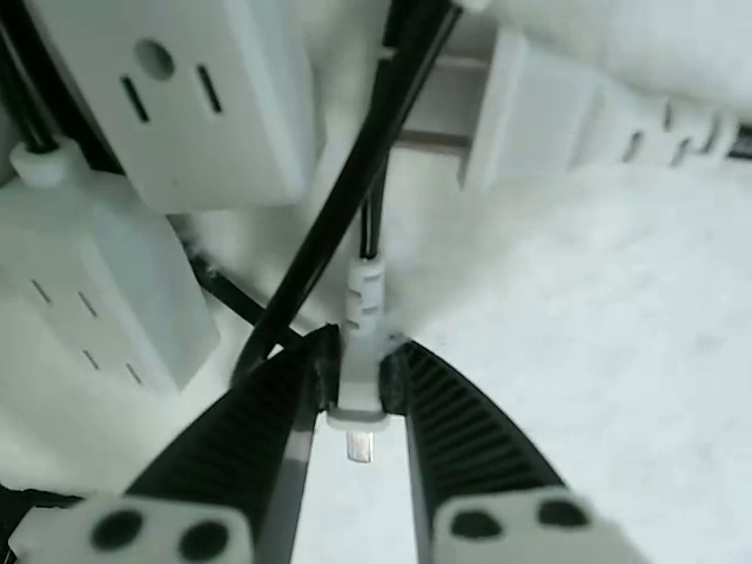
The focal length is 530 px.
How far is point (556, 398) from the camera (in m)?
0.128
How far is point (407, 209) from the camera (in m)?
0.102
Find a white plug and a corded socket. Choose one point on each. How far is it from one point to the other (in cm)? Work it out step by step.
White plug: pixel (555, 116), depth ≈ 8.1 cm
Corded socket: pixel (196, 87), depth ≈ 7.0 cm
Offset in the image plane ≈ 5.0 cm
Depth offset = 8.1 - 7.0 = 1.1 cm
Total distance = sqrt(offset in the image plane^2 + depth offset^2) = sqrt(5.0^2 + 1.1^2) = 5.1 cm
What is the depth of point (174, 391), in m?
0.114
